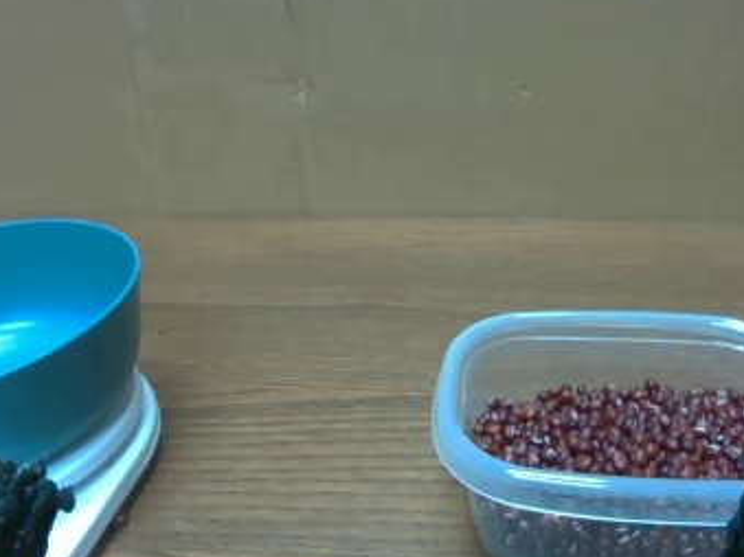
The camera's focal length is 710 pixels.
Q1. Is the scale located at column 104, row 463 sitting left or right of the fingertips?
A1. left

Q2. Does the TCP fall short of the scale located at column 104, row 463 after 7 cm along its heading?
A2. yes

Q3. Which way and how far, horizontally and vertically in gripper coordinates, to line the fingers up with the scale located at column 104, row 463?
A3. 13.9 cm to the left; 16.3 cm down

